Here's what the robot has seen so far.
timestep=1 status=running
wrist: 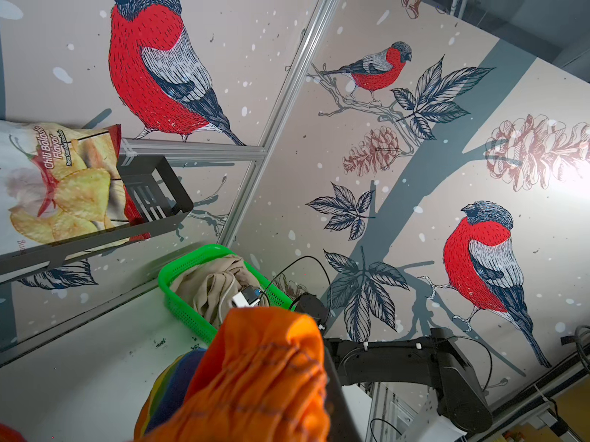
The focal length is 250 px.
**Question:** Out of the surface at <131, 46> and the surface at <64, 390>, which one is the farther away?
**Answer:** As for the surface at <131, 46> and the surface at <64, 390>, the farther away is the surface at <64, 390>.

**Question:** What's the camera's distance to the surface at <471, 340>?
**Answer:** The camera sees the surface at <471, 340> at a depth of 70.0 cm.

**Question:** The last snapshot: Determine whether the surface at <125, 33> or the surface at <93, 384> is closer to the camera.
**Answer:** Between the surface at <125, 33> and the surface at <93, 384>, the one closer to the camera is the surface at <125, 33>.

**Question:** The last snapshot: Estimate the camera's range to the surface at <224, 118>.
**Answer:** The surface at <224, 118> lies at roughly 65.1 cm from the camera.

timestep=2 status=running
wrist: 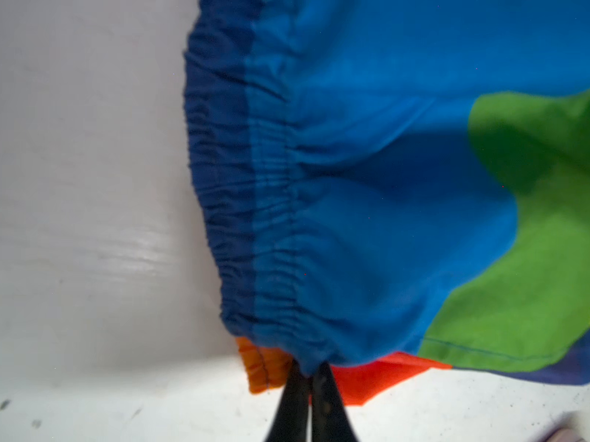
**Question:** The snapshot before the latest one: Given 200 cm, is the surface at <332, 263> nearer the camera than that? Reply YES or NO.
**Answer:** YES

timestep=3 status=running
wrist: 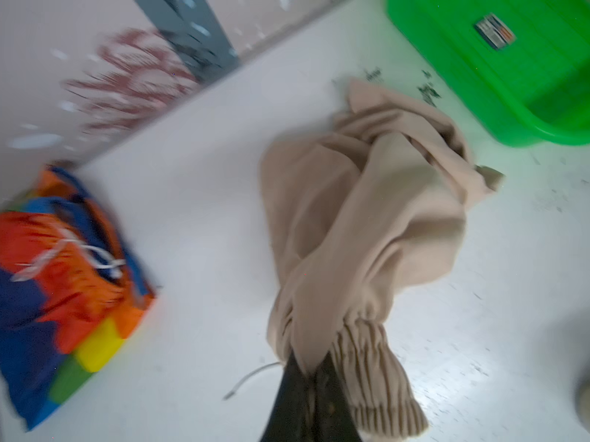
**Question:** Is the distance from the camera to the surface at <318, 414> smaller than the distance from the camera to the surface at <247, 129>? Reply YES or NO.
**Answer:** YES

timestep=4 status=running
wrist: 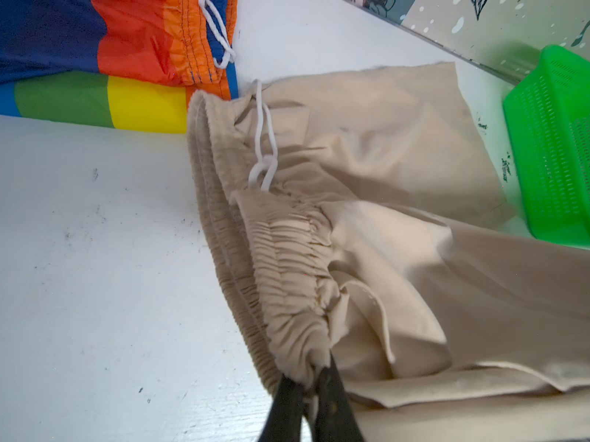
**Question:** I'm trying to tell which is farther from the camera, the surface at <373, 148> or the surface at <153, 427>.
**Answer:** Out of the surface at <373, 148> and the surface at <153, 427>, the one further from the camera is the surface at <373, 148>.

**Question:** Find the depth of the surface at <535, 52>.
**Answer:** In camera coordinates, the surface at <535, 52> has a depth of 52.1 cm.

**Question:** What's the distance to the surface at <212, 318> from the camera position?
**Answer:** The range from the camera to the surface at <212, 318> is 26.3 cm.

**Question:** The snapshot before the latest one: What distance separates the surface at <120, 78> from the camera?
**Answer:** The surface at <120, 78> appears at a camera distance of 41.9 cm.

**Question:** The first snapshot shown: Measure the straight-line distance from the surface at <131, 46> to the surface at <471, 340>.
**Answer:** Taking depth into account, the surface at <131, 46> and the surface at <471, 340> are 101.1 cm apart.

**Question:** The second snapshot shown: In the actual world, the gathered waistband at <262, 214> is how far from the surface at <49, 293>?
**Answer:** The distance separating the gathered waistband at <262, 214> and the surface at <49, 293> is roughly 6.6 cm.

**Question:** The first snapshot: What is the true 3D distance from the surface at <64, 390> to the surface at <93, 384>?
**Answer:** Straight-line distance, the surface at <64, 390> to the surface at <93, 384>: 4.3 cm.

